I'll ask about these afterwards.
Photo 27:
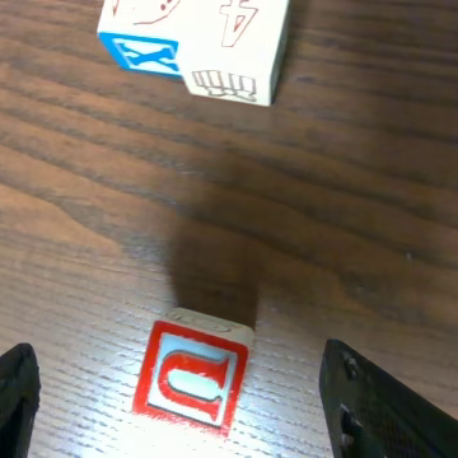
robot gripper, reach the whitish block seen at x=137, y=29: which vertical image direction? up
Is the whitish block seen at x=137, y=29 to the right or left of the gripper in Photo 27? left
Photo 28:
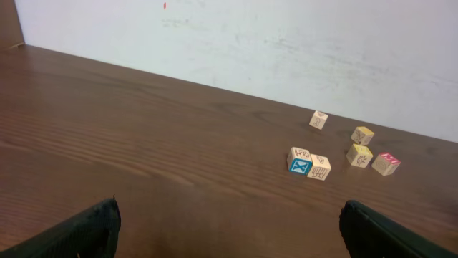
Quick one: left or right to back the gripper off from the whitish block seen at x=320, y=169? left
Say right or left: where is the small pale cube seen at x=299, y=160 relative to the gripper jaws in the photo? right
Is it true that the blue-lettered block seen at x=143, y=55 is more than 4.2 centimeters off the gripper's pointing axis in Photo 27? yes
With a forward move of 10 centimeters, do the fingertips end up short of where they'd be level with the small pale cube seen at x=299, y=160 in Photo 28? yes
